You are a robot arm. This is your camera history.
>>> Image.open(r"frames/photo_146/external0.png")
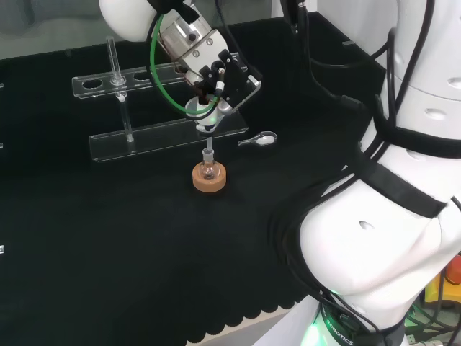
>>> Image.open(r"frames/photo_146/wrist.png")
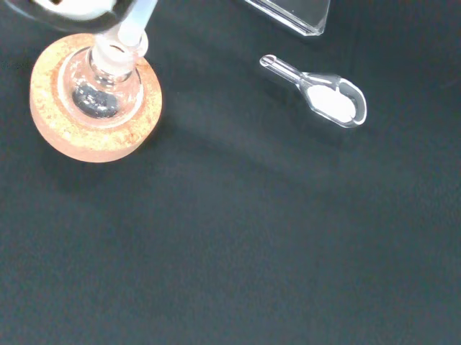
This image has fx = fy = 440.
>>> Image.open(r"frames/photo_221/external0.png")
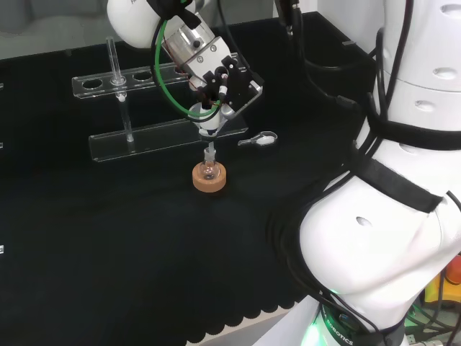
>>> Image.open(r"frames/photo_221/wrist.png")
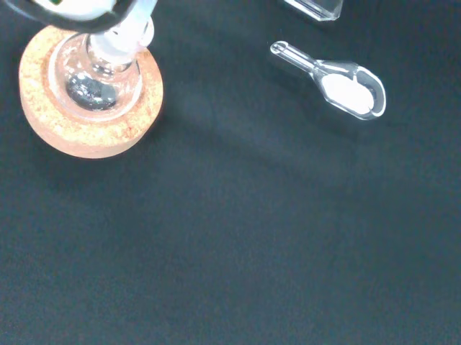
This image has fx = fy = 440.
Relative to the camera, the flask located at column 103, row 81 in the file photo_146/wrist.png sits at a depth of 25.7 centimetres.
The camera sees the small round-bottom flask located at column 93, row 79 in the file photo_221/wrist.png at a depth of 24.1 centimetres.
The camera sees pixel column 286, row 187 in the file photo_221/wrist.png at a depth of 32.6 centimetres.
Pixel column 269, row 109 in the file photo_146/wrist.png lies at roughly 36.7 centimetres from the camera.
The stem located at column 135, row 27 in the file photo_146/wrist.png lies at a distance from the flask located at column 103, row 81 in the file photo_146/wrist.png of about 5.2 centimetres.
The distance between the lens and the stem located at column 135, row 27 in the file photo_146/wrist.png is 21.8 centimetres.
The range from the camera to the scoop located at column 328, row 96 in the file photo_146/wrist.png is 38.7 centimetres.
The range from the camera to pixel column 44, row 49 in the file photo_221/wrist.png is 24.3 centimetres.
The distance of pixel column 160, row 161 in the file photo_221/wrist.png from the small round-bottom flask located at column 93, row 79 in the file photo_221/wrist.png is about 7.1 centimetres.
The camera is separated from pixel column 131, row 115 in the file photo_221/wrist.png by 25.8 centimetres.
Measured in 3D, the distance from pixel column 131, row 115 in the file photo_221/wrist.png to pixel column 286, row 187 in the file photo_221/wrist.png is 12.8 centimetres.
